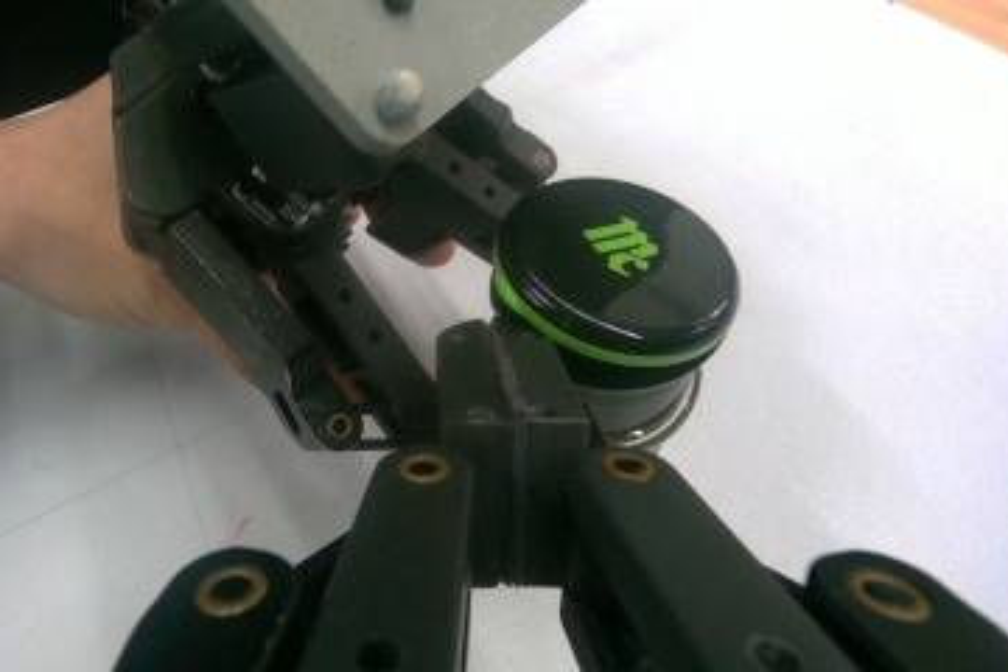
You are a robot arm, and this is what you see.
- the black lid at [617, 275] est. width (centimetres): 3
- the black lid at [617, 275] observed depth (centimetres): 9
